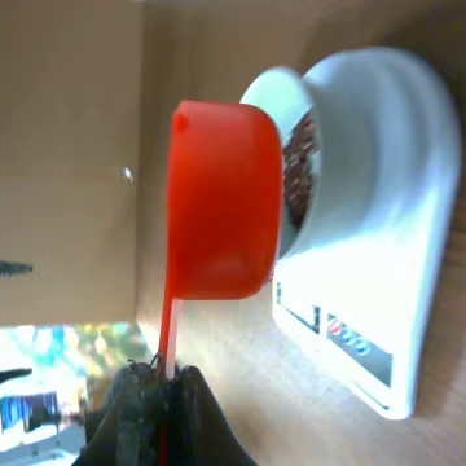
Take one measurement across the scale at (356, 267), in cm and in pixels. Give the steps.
Physical span ~ 22.7 cm
Edges: (342, 52), (394, 418)
Span in pixels = sqrt((394 - 342)**2 + (418 - 52)**2) = 370 px
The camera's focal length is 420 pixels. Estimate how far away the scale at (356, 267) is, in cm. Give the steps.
Distance = focal length * physical span / span in pixels = 420 * 22.7 / 370 = 25.8 cm
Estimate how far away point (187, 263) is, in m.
0.099
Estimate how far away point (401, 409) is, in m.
0.251
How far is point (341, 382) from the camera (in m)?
0.324
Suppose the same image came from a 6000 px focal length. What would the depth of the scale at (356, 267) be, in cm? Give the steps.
Distance = focal length * physical span / span in pixels = 6000 * 22.7 / 370 = 368.1 cm
